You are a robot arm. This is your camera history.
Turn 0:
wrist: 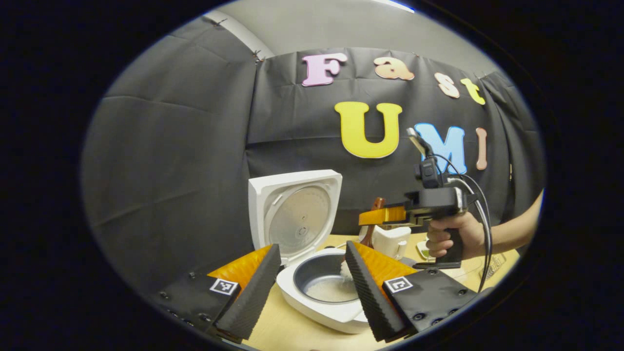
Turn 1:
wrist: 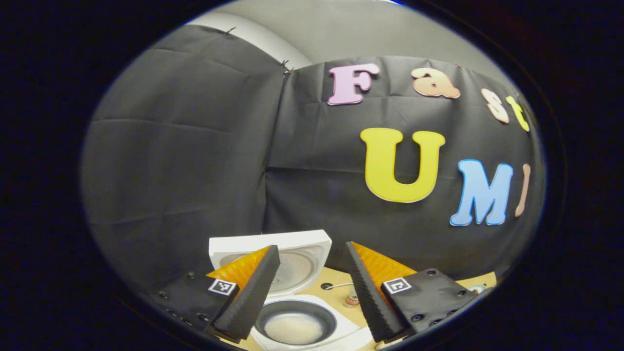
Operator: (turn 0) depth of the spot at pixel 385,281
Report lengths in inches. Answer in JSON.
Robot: {"result_in": 2.6}
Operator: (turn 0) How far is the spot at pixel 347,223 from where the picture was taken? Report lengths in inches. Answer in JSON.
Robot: {"result_in": 32.2}
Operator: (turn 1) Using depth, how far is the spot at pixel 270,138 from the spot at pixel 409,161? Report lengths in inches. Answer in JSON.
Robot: {"result_in": 28.4}
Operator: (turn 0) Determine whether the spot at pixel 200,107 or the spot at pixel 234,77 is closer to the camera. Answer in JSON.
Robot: {"result": "spot at pixel 200,107"}
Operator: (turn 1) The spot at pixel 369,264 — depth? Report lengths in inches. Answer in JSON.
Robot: {"result_in": 3.8}
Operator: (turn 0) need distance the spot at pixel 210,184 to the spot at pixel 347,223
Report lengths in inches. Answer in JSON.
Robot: {"result_in": 28.8}
